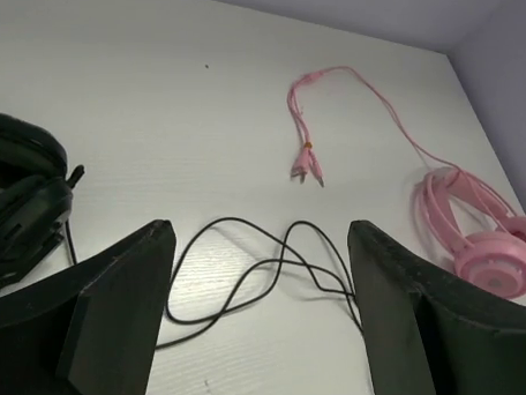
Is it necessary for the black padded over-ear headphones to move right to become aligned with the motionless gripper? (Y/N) Y
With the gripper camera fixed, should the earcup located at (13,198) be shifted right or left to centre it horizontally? right
